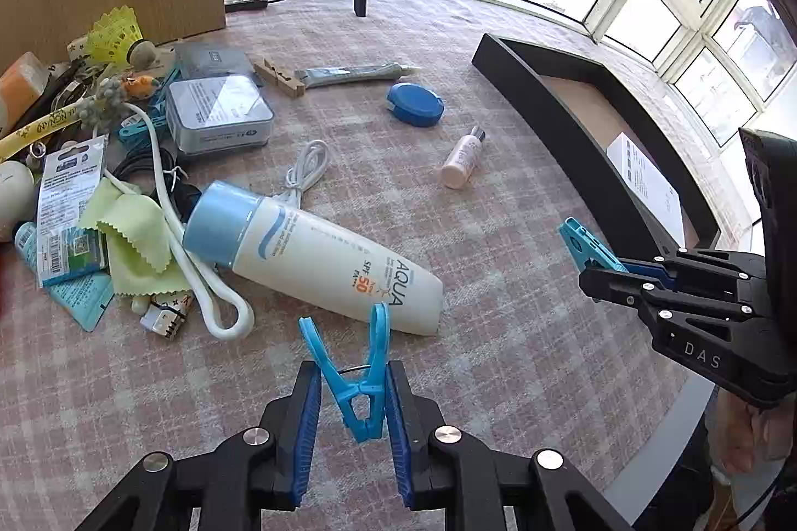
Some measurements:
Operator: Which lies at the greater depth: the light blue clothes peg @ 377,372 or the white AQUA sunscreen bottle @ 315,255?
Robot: the white AQUA sunscreen bottle
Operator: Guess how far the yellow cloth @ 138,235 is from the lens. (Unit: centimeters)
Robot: about 14.3 centimeters
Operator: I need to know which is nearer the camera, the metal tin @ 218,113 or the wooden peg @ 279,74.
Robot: the metal tin
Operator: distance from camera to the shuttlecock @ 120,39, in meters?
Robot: about 0.183 meters
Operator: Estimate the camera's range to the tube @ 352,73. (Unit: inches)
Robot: about 10.1 inches
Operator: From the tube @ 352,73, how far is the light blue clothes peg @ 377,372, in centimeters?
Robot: about 26.0 centimeters
